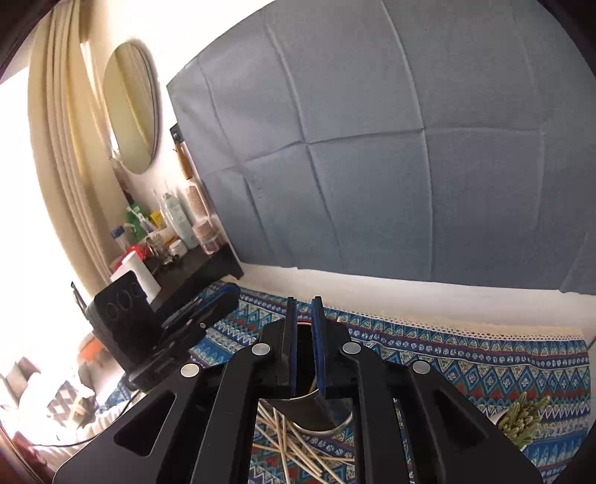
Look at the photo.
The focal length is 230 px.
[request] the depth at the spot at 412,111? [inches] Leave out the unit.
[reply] 10.3
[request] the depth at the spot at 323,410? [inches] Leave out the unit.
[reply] 7.8
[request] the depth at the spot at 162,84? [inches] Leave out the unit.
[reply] 17.9
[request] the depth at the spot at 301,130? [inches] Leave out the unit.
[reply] 14.8
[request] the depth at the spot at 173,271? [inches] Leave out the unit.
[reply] 27.0
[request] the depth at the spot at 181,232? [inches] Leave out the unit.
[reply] 30.0
